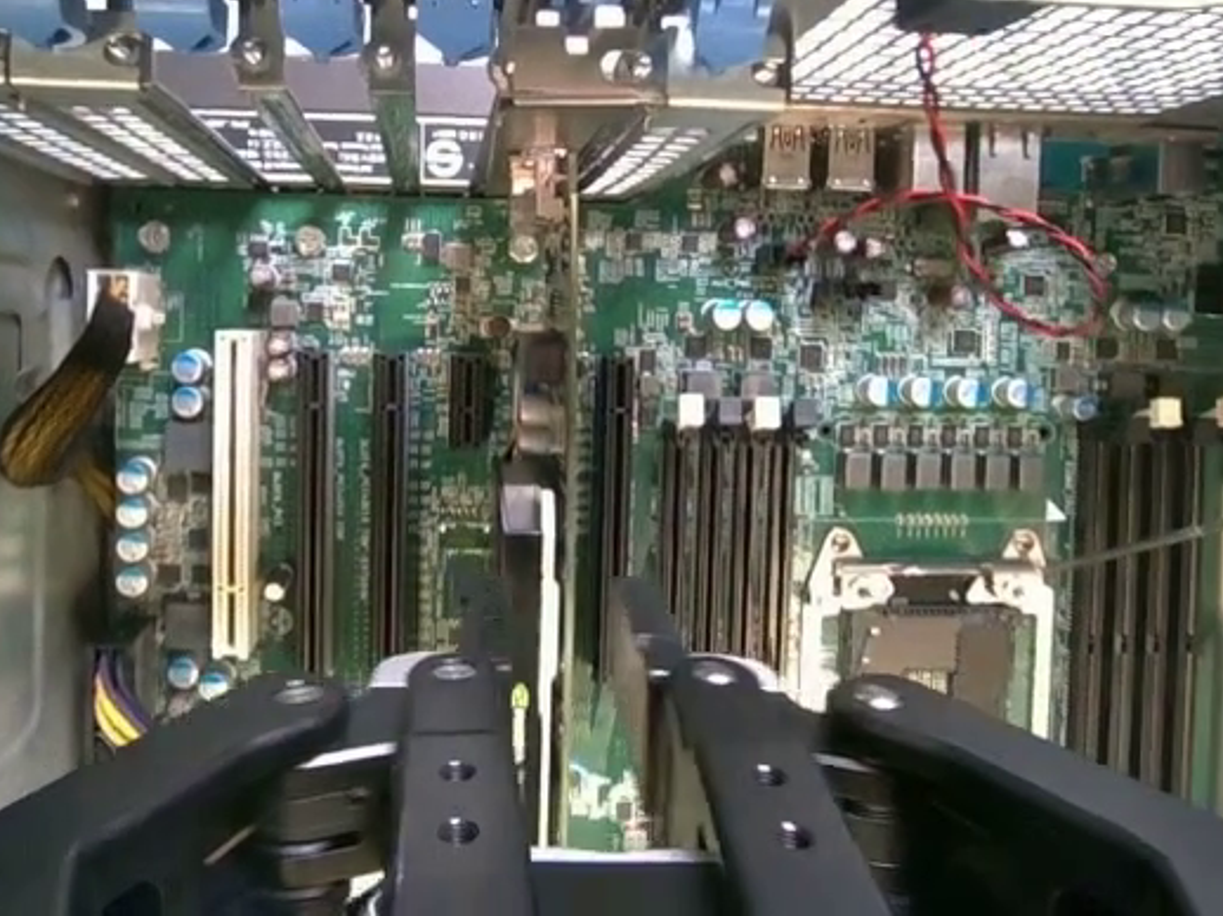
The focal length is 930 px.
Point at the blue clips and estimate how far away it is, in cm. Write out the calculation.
Pixel: (317, 8)
Opposite edges: (281, 19), (361, 11)
Apparent span = sqrt((361 - 281)**2 + (19 - 11)**2) = 80 px
Real span ~ 1.1 cm
Distance from the camera = focal length * real span / apparent span = 930 * 1.1 / 80 = 12.8 cm
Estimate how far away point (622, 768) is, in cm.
26.3
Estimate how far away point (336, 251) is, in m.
0.254
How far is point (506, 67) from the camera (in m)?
0.146
